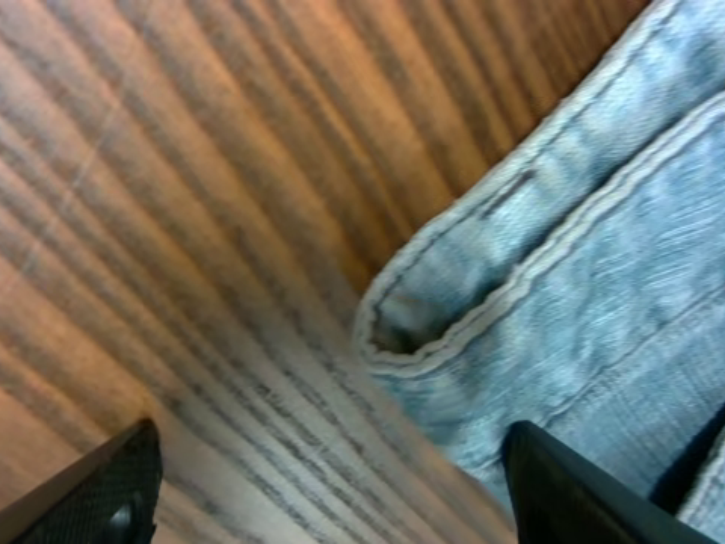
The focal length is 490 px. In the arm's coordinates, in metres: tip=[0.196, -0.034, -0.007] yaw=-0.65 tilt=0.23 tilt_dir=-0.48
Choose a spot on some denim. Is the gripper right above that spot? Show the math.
Denim: at (583, 307)
Spot straight below the gripper: (323, 417)
Gap right in the image ≈ 0.044 m
Gap up in the image ≈ 0.030 m
Image right, in the arm's axes = (cos(yaw), sin(yaw)) = (cos(-0.65), sin(-0.65)) = (0.796, -0.605)
Image up, in the arm's axes = (-sin(yaw), cos(yaw)) = (0.605, 0.796)
Move = gap right · image right + gap up · image up = 0.044 · (0.796, -0.605) + 0.030 · (0.605, 0.796) = (0.053, -0.003) m
Goal = tip + move = (0.196, -0.034) + (0.053, -0.003) = (0.249, -0.037) m
Distance to move = √(0.053² + (-0.003)²) = 0.053 m
Lined up (within 0.02 m)? 0.053 ≥ 0.02, so no
